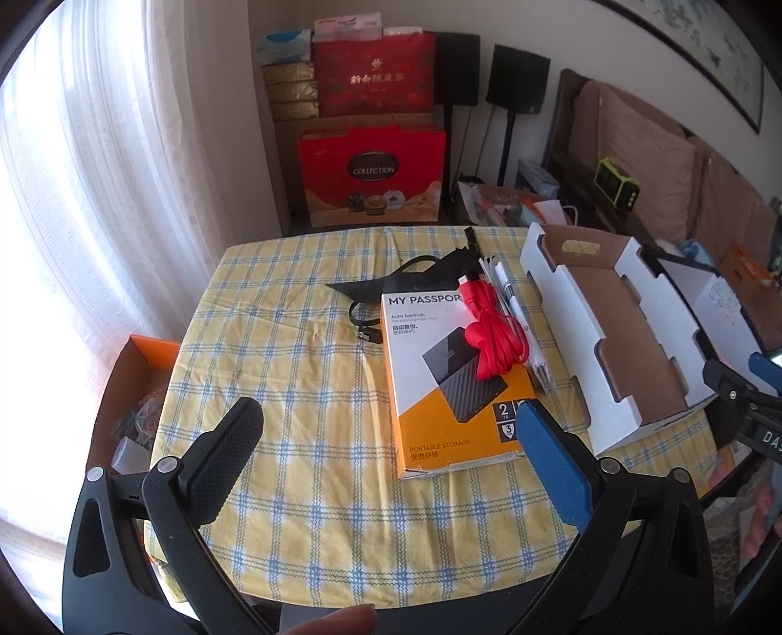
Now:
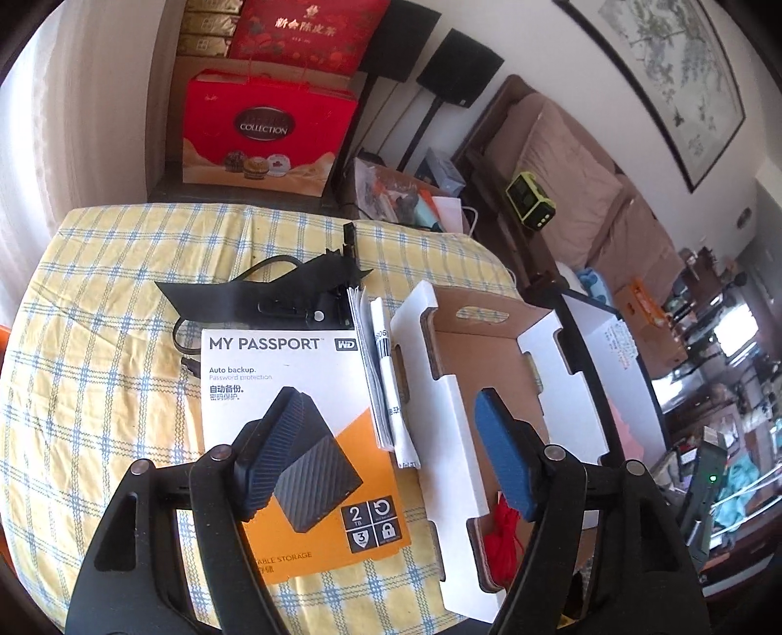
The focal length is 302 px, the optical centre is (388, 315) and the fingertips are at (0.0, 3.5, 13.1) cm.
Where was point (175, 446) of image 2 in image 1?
[355, 388]
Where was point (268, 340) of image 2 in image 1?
[431, 297]
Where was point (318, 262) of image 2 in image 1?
[452, 256]
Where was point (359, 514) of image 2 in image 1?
[507, 409]
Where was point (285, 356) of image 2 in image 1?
[444, 306]
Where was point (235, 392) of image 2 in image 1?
[411, 328]
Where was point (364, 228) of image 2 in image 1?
[481, 230]
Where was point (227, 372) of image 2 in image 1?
[404, 317]
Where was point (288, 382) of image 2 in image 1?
[448, 321]
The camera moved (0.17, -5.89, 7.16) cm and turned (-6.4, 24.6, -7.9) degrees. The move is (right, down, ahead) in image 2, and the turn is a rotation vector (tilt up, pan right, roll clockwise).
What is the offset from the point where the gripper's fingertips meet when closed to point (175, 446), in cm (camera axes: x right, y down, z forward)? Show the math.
Same point in image 1: (355, 388)
Lens distortion: too large to triangulate
Depth by eye ~ 14.2 cm
Right of the camera ~ -13.4 cm
Down from the camera ~ 8.3 cm
From the fingertips = (right, down, depth) - fingertips = (-13.4, 8.3, 14.2) - (0.0, 3.5, 13.1) = (-13.4, 4.8, 1.1) cm
Would the fingertips close on that exact spot? no
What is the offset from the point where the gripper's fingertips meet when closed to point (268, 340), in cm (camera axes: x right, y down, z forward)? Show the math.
Same point in image 1: (431, 297)
Lens distortion: small
With the camera's turn undone = (431, 297) rotated by (6.4, -24.6, 7.9) degrees = (303, 258)
Shift in y = 258 - 340 = -82 px
Pixels from centre = 258 - 315 = -57 px
Depth = (focal length * move down - pixels from centre * move ahead) / shift = (302 * (-5.89) - (-57) * 7.16) / (-82) = (-1778.78 - (-408.12)) / (-82) = -1370.66 / (-82) = 16.7 cm
Right of the camera ~ -7.0 cm
Down from the camera ~ 1.5 cm
From the fingertips = (right, down, depth) - fingertips = (-7.0, 1.5, 16.7) - (0.0, 3.5, 13.1) = (-7.0, -2.0, 3.6) cm
Would the fingertips close on that exact spot? no
